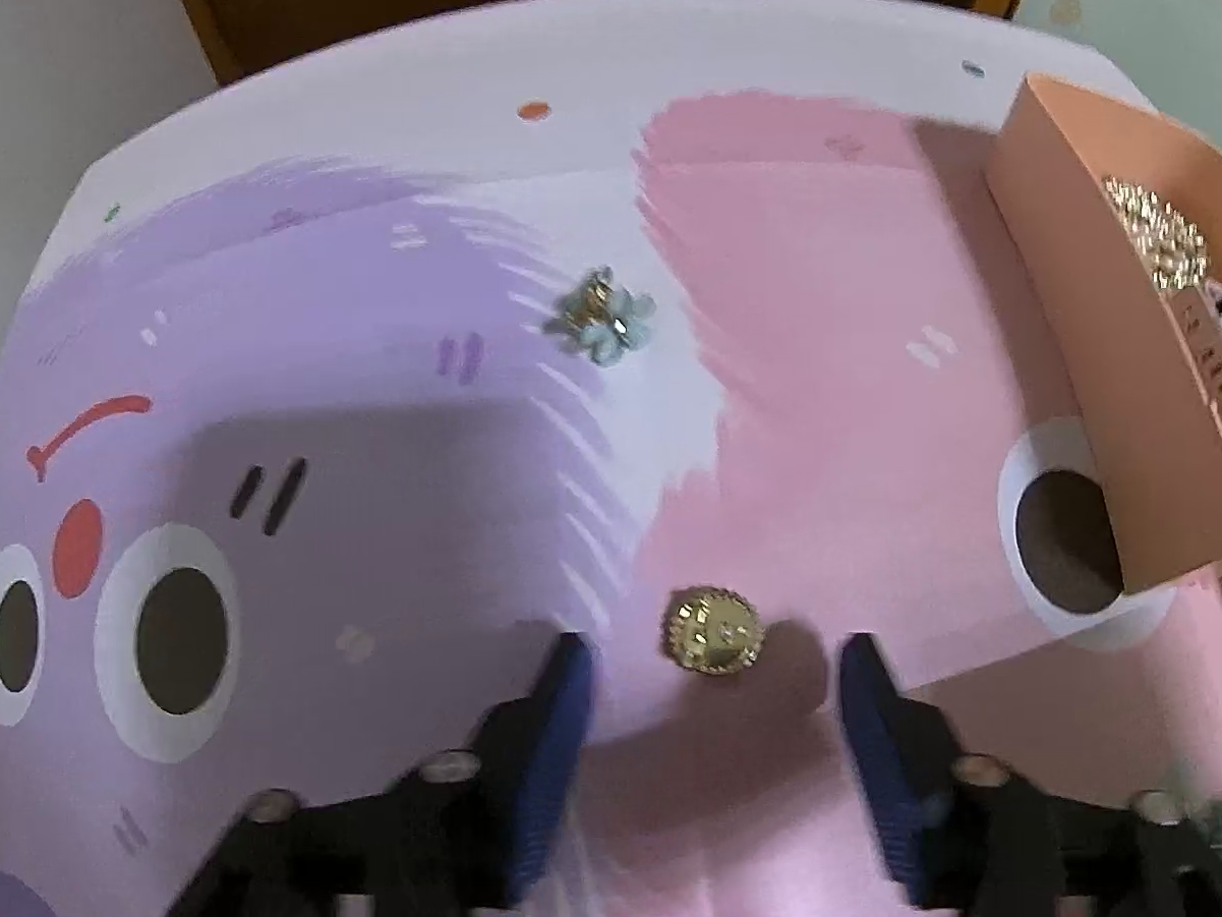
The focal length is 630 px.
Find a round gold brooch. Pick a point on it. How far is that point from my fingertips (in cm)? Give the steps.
Where the fingertips would meet: at (704, 657), depth ~ 13.1 cm
Round gold brooch: at (710, 630), depth ~ 13.3 cm
Forward = object depth - fingertip depth = 13.3 - 13.1 = 0.2 cm
Right of the fingertips ~ 0.1 cm
Down from the fingertips ~ -0.5 cm
Straight-line distance = sqrt(forward**2 + right**2 + down**2) = sqrt(0.2**2 + 0.1**2 + (-0.5)**2) = 0.5 cm
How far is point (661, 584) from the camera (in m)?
0.138
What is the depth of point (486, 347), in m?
0.157
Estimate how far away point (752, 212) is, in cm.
18.2
